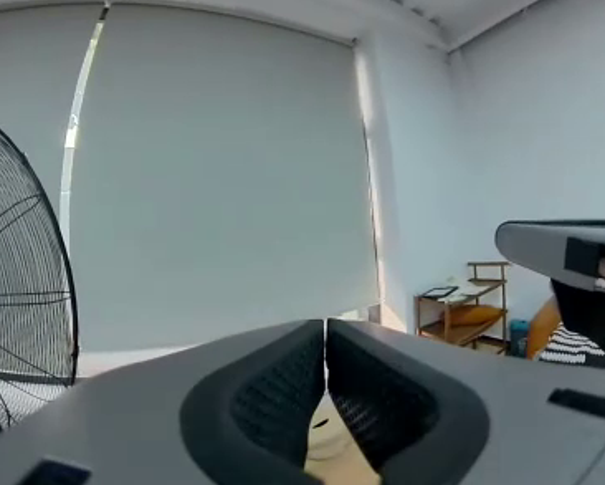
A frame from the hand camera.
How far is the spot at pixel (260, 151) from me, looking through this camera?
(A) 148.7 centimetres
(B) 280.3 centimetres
A

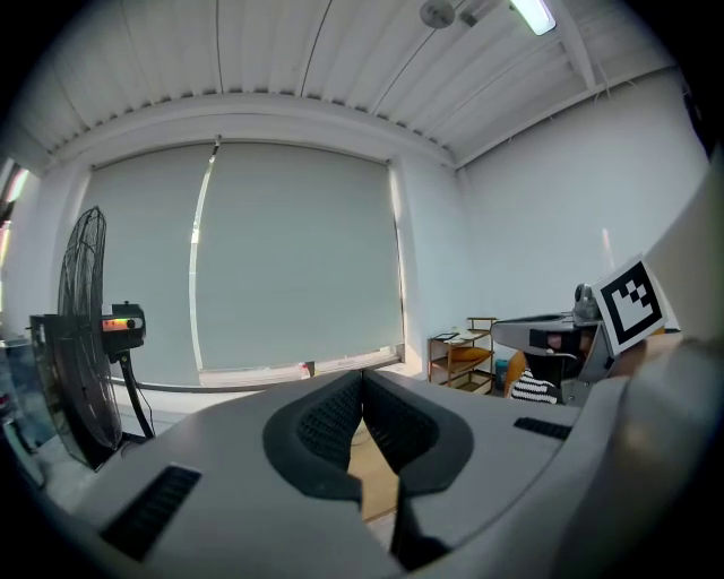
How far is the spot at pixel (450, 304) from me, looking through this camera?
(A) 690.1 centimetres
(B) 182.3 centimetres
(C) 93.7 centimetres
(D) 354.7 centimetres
B

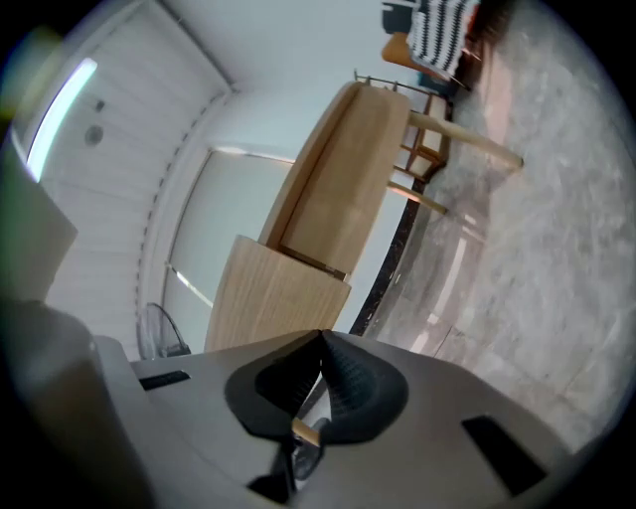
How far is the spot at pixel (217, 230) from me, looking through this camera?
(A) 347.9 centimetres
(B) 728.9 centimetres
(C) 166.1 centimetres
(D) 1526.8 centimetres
C

